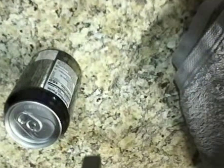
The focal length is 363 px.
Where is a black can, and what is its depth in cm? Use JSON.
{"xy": [41, 98], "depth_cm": 33.8}
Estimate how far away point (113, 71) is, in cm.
44.7
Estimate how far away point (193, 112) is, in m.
0.430
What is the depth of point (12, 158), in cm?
52.5
